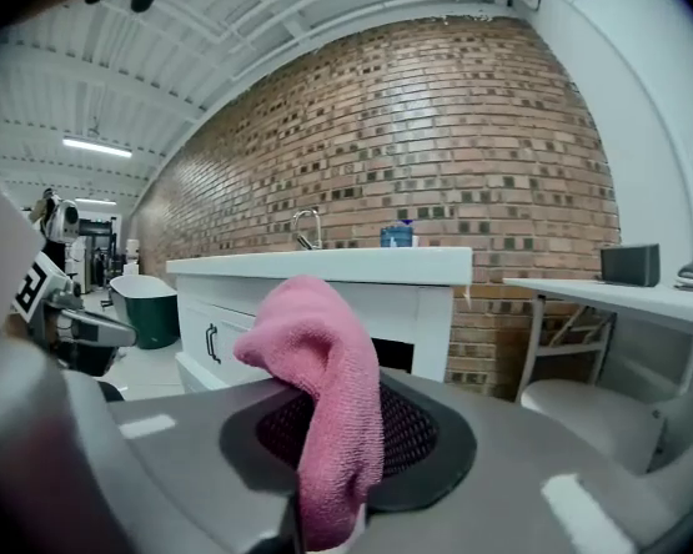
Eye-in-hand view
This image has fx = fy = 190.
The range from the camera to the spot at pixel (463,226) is 626 mm.
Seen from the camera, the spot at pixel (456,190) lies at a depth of 627 mm.
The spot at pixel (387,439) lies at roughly 70 mm from the camera.
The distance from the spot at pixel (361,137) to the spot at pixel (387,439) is 1033 mm.
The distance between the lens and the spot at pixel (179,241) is 1705 mm.
